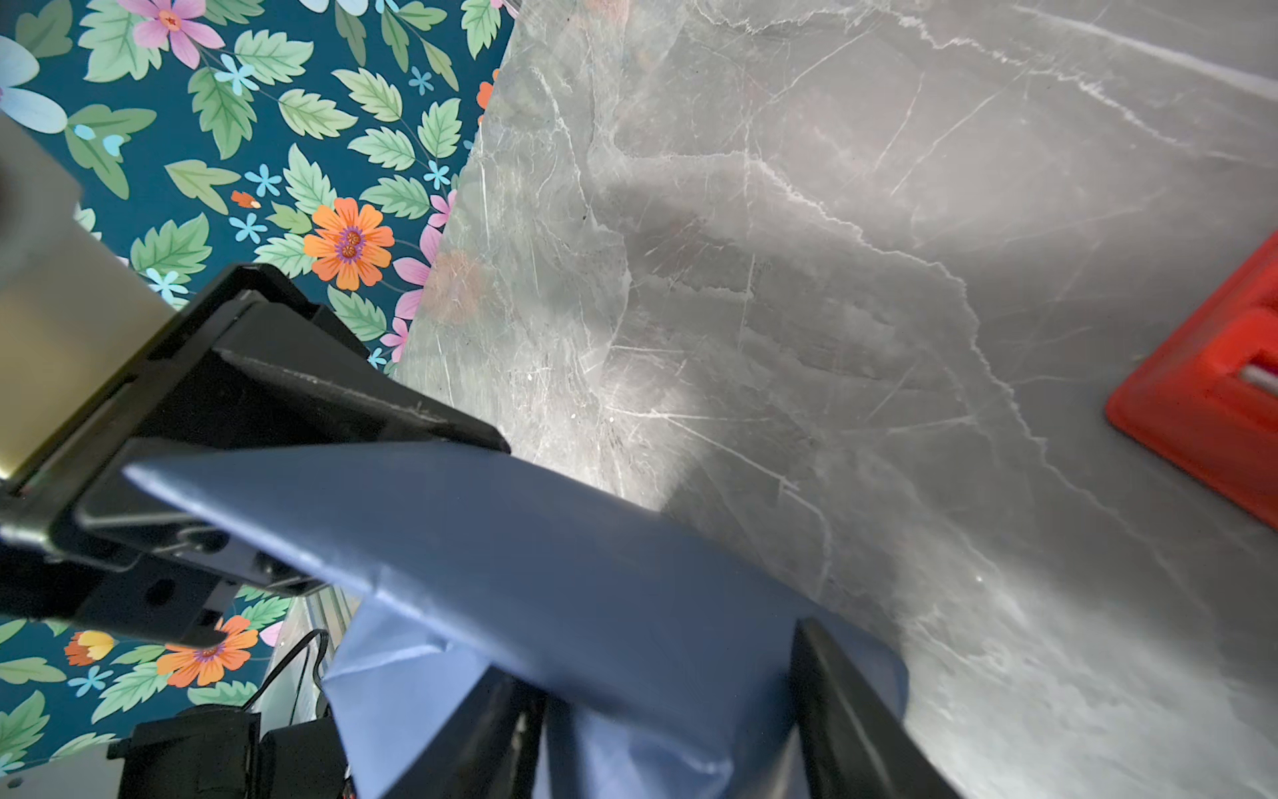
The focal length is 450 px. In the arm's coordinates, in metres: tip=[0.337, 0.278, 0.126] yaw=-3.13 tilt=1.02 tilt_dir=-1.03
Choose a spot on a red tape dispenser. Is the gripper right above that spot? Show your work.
Red tape dispenser: at (1195, 403)
Where the gripper would land: (665, 640)
Gap right in the picture ≈ 0.099 m
Gap up in the picture ≈ 0.044 m
Picture right, in the arm's axes = (cos(yaw), sin(yaw)) = (cos(-3.13), sin(-3.13)) = (-1.000, -0.012)
Picture up, in the arm's axes = (-sin(yaw), cos(yaw)) = (0.012, -1.000)
Move = gap right × picture right + gap up × picture up = 0.099 × (-1.000, -0.012) + 0.044 × (0.012, -1.000) = (-0.098, -0.045) m
New position = tip + move = (0.337, 0.278) + (-0.098, -0.045) = (0.239, 0.233) m
Distance to move = √((-0.098)² + (-0.045)²) = 0.108 m
Lined up (within 0.02 m)? 0.108 ≥ 0.02, so no
